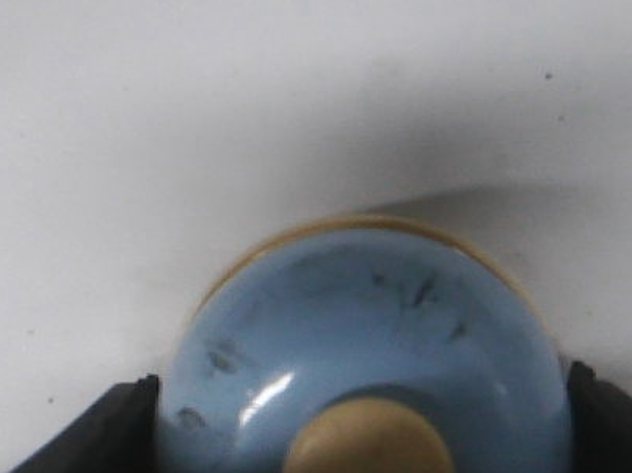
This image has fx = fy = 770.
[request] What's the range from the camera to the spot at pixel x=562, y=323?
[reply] 137 millimeters
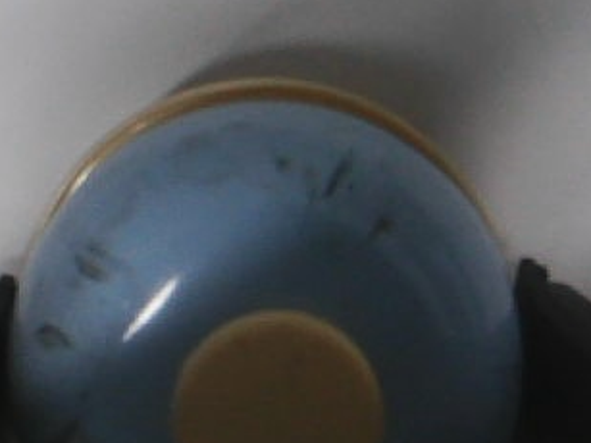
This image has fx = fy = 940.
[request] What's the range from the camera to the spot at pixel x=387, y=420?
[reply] 94 millimeters
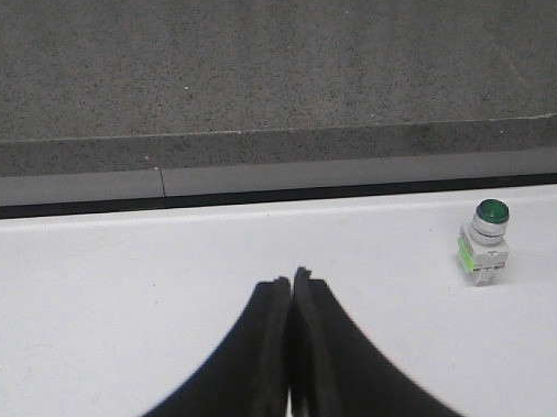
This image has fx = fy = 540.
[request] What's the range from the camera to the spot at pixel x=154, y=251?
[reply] 515 millimeters
